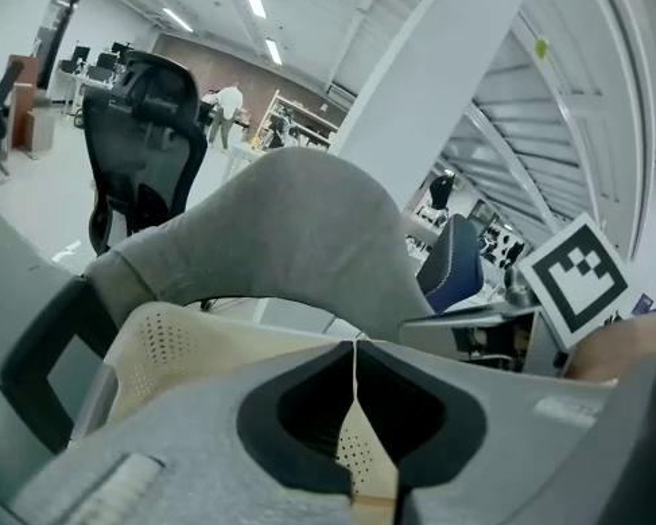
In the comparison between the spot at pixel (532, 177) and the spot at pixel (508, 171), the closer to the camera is the spot at pixel (508, 171).
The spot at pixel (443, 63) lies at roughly 287 mm from the camera.
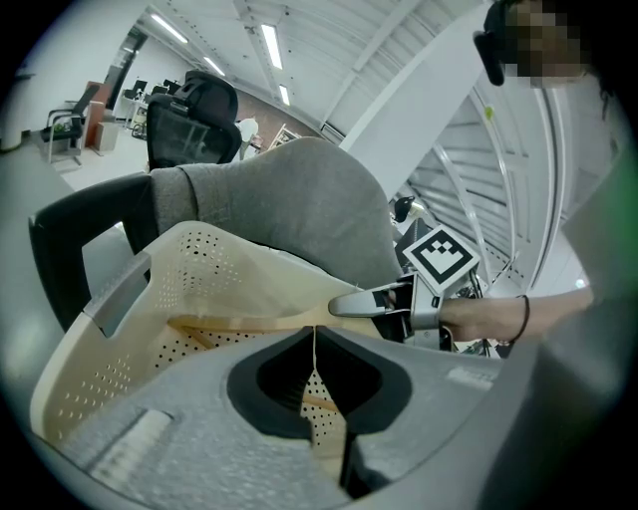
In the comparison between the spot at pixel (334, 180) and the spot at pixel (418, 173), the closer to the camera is the spot at pixel (334, 180).
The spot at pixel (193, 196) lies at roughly 145 mm from the camera.
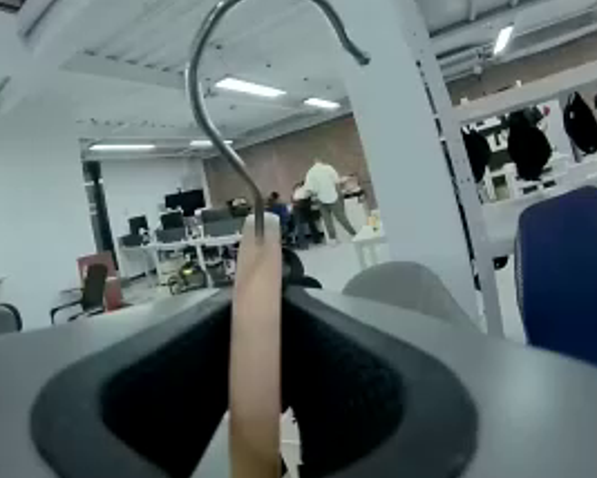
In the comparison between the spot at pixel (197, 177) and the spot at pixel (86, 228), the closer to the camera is the spot at pixel (86, 228).
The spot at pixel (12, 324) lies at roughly 187 mm from the camera.
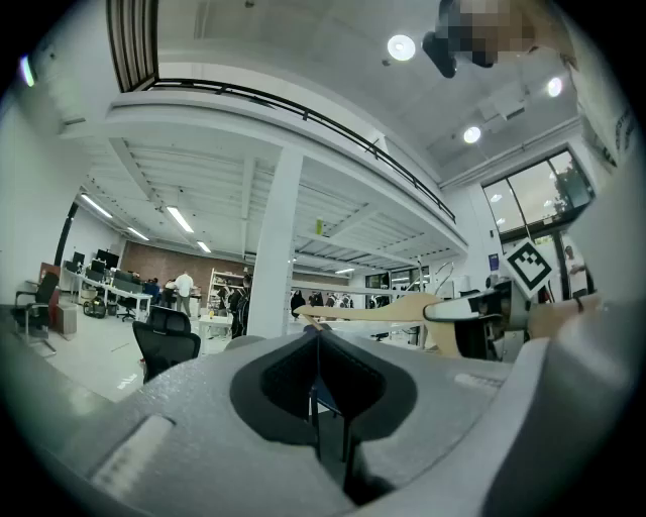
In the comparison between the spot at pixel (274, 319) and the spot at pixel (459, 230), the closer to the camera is the spot at pixel (274, 319).
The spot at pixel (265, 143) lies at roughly 1210 mm from the camera.
